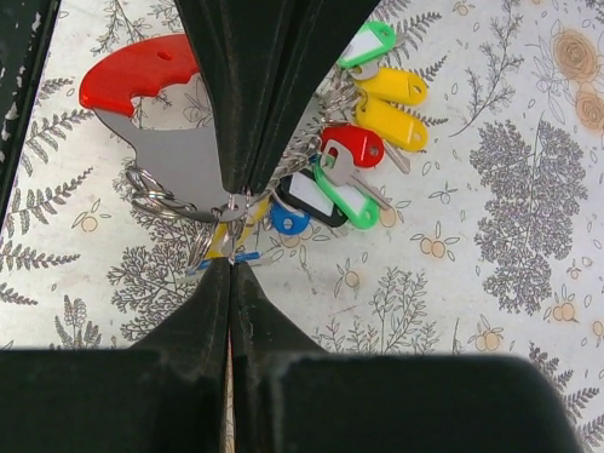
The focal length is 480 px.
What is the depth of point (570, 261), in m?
0.293
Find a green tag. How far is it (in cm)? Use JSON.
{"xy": [372, 41], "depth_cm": 27.6}
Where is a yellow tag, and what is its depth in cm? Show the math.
Location: (400, 128)
Opposite edges: (357, 107), (425, 141)
Apparent size = √((425 - 357)² + (141 - 107)²) = 76 px
True size ≈ 4.3 cm
Depth = focal length · true size / apparent size = 480 · 4.3 / 76 = 27.2 cm
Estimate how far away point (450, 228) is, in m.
0.276
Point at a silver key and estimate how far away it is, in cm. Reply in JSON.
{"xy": [340, 171], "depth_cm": 25.8}
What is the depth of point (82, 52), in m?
0.242
